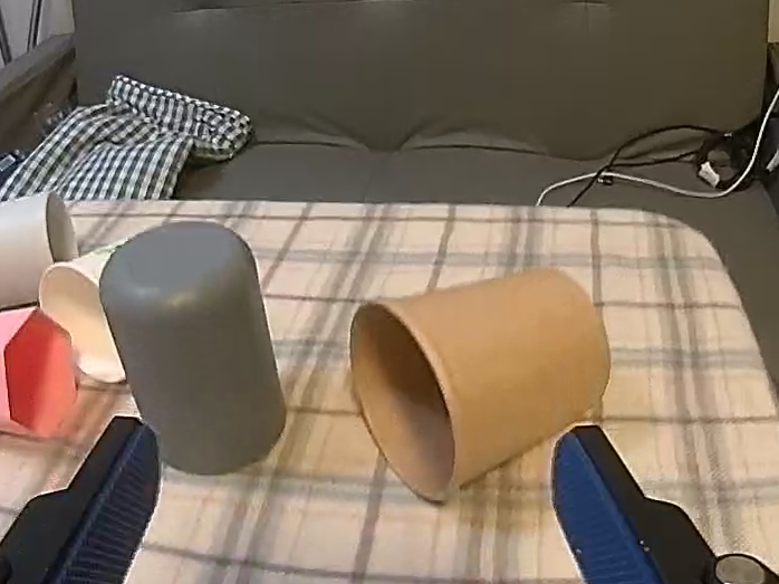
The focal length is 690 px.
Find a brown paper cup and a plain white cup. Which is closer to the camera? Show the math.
Brown paper cup: pixel (467, 379), depth ~ 24.7 cm
Plain white cup: pixel (69, 298), depth ~ 35.0 cm
Comparison: 24.7 < 35.0
Closer: brown paper cup
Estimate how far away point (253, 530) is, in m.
0.276
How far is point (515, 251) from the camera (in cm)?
44.0
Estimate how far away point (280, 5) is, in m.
1.015
